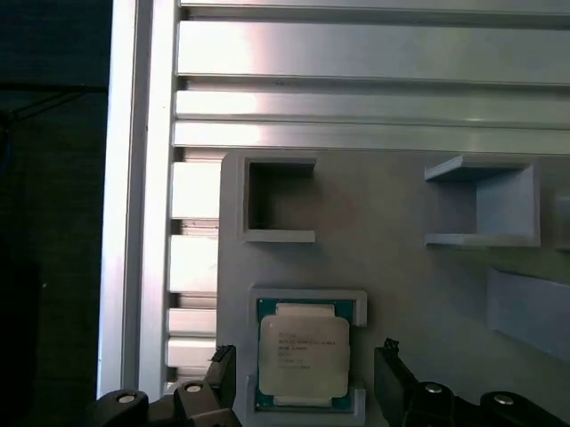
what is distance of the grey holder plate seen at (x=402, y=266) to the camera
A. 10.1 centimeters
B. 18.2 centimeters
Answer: B
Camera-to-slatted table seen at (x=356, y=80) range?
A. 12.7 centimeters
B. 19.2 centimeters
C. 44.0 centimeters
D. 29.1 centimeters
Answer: B
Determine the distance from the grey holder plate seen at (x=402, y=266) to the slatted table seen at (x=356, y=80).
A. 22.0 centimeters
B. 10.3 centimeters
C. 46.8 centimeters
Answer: B
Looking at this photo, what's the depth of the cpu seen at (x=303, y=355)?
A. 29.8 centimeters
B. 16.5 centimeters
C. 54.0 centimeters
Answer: B
